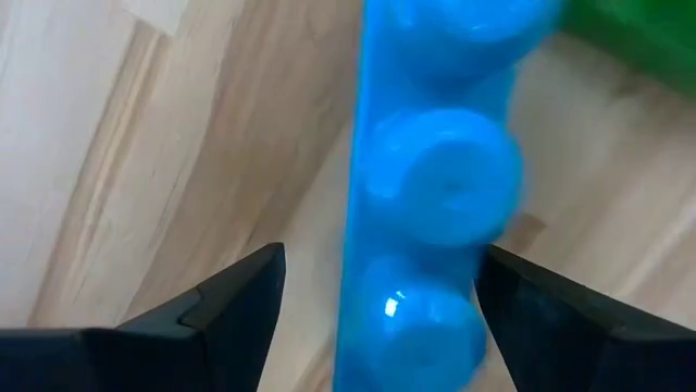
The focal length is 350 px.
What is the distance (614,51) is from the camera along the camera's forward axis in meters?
0.108

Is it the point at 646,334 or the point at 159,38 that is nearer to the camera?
the point at 646,334

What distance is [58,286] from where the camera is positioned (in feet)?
0.413

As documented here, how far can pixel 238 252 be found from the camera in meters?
0.124

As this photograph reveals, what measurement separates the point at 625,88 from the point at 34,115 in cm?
19.0

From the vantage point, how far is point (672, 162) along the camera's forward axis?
119 mm

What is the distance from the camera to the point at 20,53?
0.106 m

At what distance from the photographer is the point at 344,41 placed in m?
0.107

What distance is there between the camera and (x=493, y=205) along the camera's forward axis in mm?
76

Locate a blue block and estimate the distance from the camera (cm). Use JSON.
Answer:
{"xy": [435, 196], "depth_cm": 7.5}

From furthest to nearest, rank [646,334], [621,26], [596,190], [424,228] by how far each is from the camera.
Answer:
[596,190], [621,26], [424,228], [646,334]

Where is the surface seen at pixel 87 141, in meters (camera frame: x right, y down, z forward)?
(-0.085, -0.019, 0.113)

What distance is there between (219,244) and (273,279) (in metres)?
0.040

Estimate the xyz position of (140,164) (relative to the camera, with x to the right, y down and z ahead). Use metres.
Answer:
(-0.069, -0.011, 0.115)

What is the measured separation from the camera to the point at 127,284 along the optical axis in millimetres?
126

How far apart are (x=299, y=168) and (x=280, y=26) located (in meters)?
0.043

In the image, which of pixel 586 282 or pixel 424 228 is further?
pixel 586 282

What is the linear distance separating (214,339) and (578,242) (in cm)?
12.5
